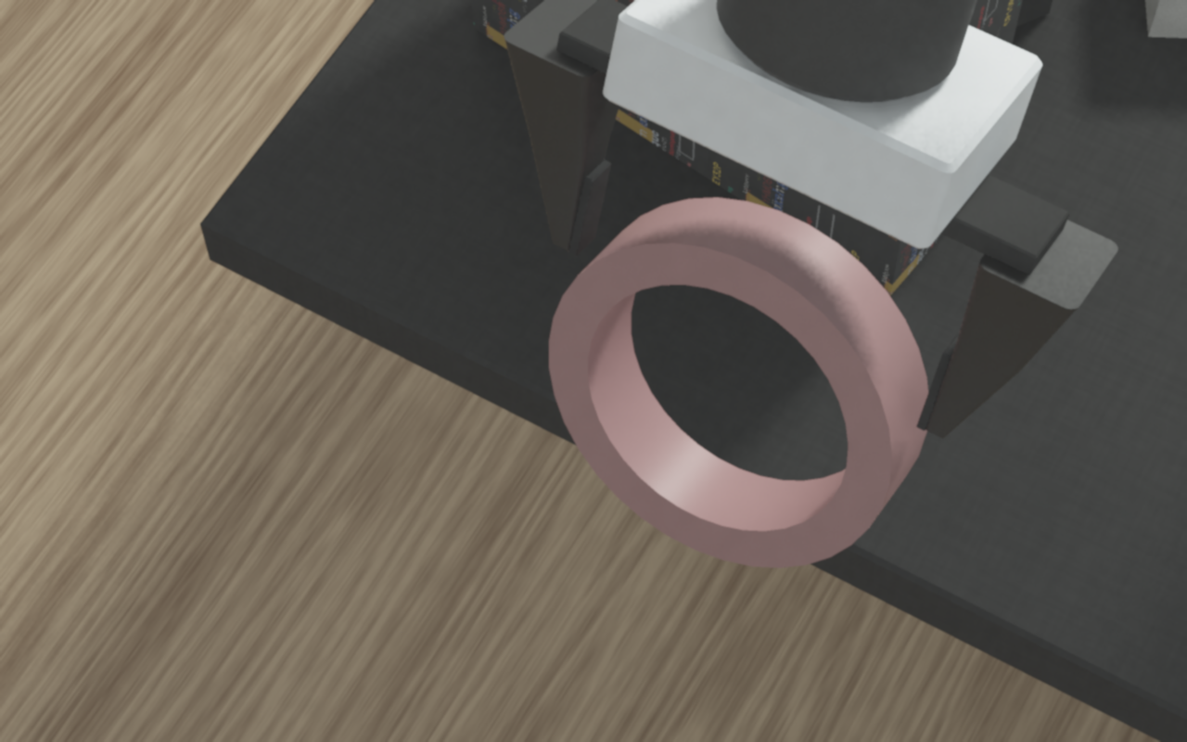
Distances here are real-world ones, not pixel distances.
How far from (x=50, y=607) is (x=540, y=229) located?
815mm

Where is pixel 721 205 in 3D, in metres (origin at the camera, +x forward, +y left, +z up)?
(0.616, -0.033, 0.042)

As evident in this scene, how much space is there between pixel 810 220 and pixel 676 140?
6.3 centimetres

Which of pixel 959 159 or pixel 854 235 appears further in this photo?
pixel 854 235

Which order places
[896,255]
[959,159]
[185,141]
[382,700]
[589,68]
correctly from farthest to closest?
[185,141] > [382,700] > [896,255] > [589,68] > [959,159]

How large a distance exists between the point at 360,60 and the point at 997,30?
0.888 feet

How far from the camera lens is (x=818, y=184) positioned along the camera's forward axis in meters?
0.549

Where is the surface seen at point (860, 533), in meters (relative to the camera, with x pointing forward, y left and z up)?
(0.625, -0.069, -0.042)

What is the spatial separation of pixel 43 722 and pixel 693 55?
1.146 metres

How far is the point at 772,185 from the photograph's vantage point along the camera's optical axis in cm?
90.0

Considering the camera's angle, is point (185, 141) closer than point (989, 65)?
No

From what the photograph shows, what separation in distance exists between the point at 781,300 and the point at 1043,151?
369mm

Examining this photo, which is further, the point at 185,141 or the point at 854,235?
the point at 185,141

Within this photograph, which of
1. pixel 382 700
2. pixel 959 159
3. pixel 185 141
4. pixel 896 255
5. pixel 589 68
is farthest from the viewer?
pixel 185 141

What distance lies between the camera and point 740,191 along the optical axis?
0.919 metres

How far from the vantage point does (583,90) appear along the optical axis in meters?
0.589

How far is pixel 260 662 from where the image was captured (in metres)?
1.604

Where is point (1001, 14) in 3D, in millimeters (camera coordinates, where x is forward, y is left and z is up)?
(810, -137, 120)

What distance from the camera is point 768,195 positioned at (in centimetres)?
90.8

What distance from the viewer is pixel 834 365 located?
598 mm

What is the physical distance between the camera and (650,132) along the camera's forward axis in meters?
0.932

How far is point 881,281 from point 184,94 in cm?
104.2

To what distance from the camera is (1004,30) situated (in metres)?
0.824
